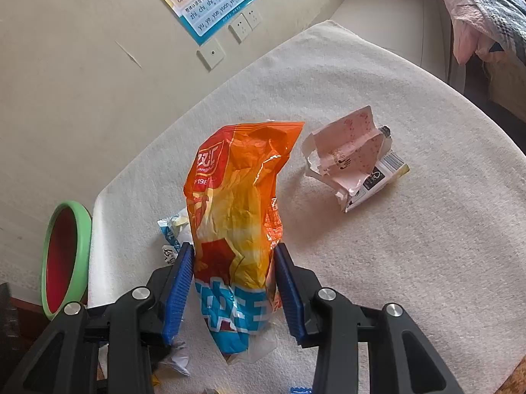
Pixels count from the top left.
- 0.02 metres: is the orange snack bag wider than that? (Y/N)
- Y
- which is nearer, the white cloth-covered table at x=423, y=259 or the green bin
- the white cloth-covered table
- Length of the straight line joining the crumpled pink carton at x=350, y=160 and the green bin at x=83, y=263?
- 0.375 metres
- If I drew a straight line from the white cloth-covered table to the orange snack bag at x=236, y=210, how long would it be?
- 0.160 metres
